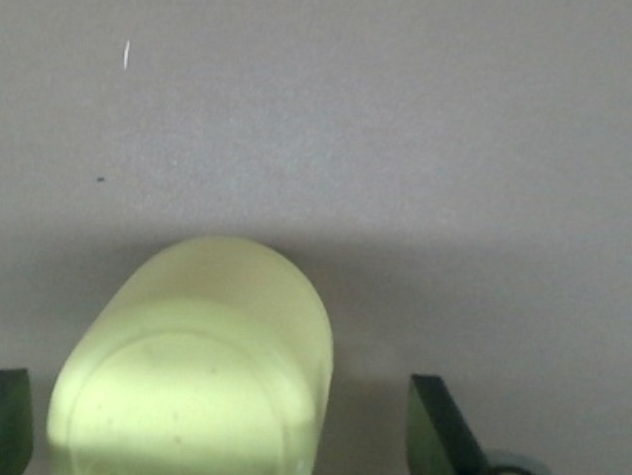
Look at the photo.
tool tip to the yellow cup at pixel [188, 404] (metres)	0.041
